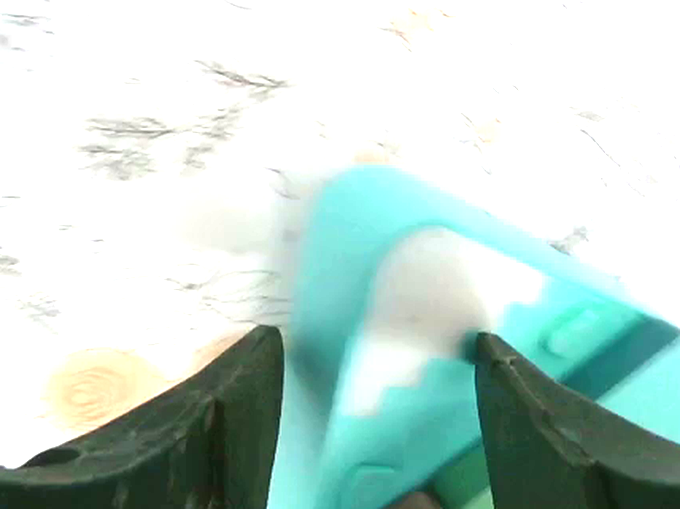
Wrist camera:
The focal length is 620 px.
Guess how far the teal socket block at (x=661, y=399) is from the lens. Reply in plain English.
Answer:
The teal socket block at (x=661, y=399) has a depth from the camera of 14.8cm.
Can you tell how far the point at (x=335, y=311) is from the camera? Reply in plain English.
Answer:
Looking through the camera, the point at (x=335, y=311) is about 14.1cm away.
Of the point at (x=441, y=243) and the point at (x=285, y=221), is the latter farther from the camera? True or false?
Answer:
True
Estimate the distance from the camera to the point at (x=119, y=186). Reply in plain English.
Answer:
The point at (x=119, y=186) is at a depth of 15.1cm.
